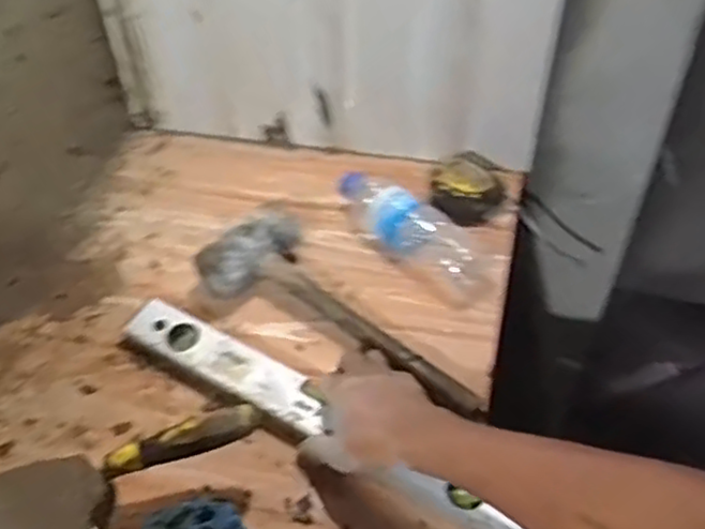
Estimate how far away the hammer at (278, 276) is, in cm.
77.3
